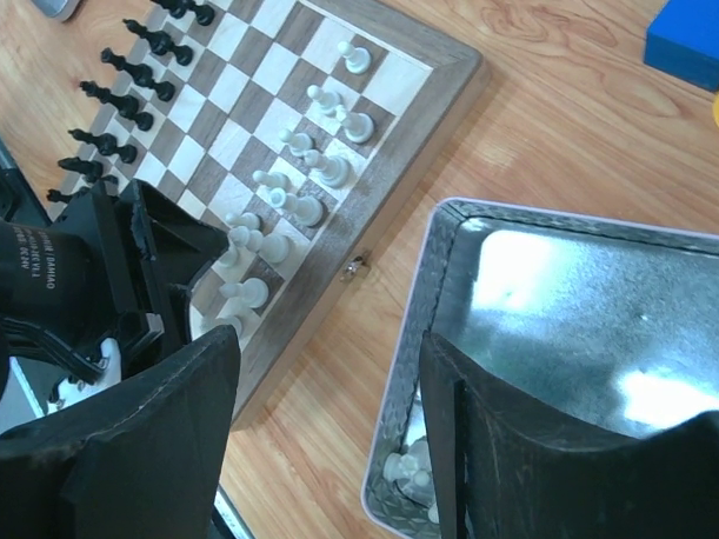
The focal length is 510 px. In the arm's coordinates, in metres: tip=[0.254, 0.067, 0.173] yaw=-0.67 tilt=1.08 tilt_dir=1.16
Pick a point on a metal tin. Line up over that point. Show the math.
Metal tin: at (668, 324)
Going straight down, the gripper lands at: (460, 346)
Gap right in the picture ≈ 0.104 m
Gap up in the picture ≈ 0.010 m
Picture right, in the arm's axes = (cos(yaw), sin(yaw)) = (cos(-0.67), sin(-0.67)) = (0.784, -0.621)
Picture up, in the arm's axes = (-sin(yaw), cos(yaw)) = (0.621, 0.784)
Move = gap right · picture right + gap up · picture up = 0.104 · (0.784, -0.621) + 0.010 · (0.621, 0.784) = (0.088, -0.057) m
Target = tip + move = (0.254, 0.067) + (0.088, -0.057) = (0.342, 0.010) m
Distance to move = √(0.088² + (-0.057)²) = 0.105 m
Lined up already (within 0.02 m)? 0.105 ≥ 0.02, so no
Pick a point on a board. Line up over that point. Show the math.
Board: at (266, 46)
Going straight down, the gripper lands at: (460, 346)
Gap right in the picture ≈ -0.124 m
Gap up in the picture ≈ 0.210 m
Picture right, in the arm's axes = (cos(yaw), sin(yaw)) = (cos(-0.67), sin(-0.67)) = (0.784, -0.621)
Picture up, in the arm's axes = (-sin(yaw), cos(yaw)) = (0.621, 0.784)
Move = gap right · picture right + gap up · picture up = -0.124 · (0.784, -0.621) + 0.210 · (0.621, 0.784) = (0.033, 0.242) m
Target = tip + move = (0.254, 0.067) + (0.033, 0.242) = (0.287, 0.309) m
Distance to move = √(0.033² + 0.242²) = 0.244 m
Lined up already (within 0.02 m)? 0.244 ≥ 0.02, so no
